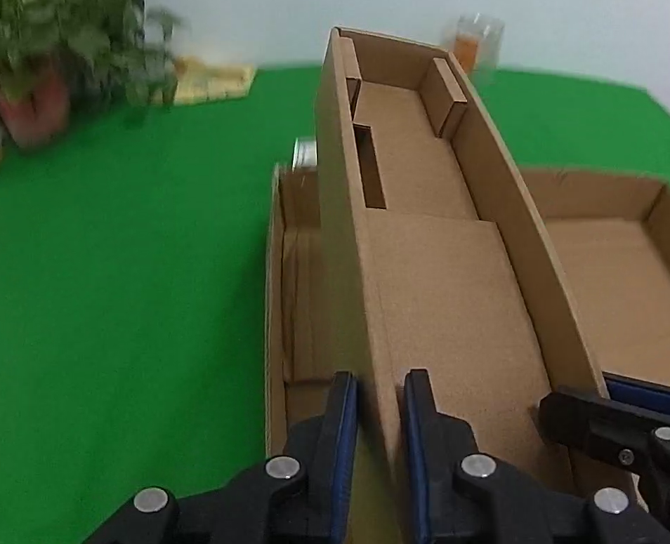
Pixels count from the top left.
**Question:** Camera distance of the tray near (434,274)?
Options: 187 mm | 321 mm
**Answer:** 187 mm

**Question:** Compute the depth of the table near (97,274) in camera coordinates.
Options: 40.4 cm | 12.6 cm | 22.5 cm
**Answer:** 40.4 cm

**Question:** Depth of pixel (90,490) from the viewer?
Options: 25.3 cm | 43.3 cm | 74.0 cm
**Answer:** 25.3 cm

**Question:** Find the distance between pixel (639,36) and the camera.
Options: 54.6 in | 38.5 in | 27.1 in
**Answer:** 27.1 in

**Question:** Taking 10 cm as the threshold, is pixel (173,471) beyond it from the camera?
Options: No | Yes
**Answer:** Yes

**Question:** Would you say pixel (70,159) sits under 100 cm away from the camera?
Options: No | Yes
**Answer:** Yes

